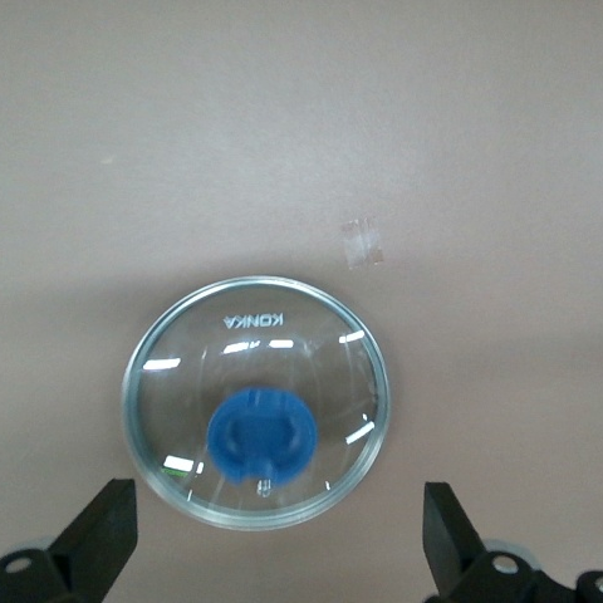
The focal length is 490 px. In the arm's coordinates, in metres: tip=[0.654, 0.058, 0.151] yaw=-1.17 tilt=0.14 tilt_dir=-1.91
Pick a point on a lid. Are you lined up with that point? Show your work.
Lid: pixel (256, 401)
Where the gripper would land: (271, 357)
Offset right in the picture ≈ -0.009 m
Offset up in the picture ≈ -0.014 m
Picture right, in the arm's axes = (cos(yaw), sin(yaw)) = (cos(-1.17), sin(-1.17)) = (0.390, -0.921)
Picture up, in the arm's axes = (-sin(yaw), cos(yaw)) = (0.921, 0.390)
Move = offset right × picture right + offset up × picture up = -0.009 × (0.390, -0.921) + (-0.014) × (0.921, 0.390) = (-0.016, 0.003) m
New position = tip + move = (0.654, 0.058) + (-0.016, 0.003) = (0.638, 0.061) m
Distance to move = √((-0.016)² + 0.003²) = 0.016 m
Lined up (within 0.02 m)? 0.016 < 0.02, so yes
